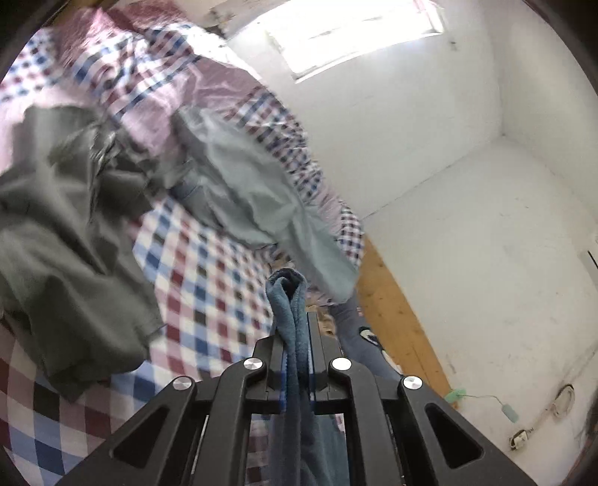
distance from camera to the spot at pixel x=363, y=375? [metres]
0.071 m

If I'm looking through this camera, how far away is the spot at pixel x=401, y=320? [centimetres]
121.0 cm

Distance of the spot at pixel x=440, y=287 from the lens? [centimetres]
120.9 cm

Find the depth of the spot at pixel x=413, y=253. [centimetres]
142.0 cm

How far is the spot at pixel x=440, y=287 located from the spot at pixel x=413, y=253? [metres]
0.316 m

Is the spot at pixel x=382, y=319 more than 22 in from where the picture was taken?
yes

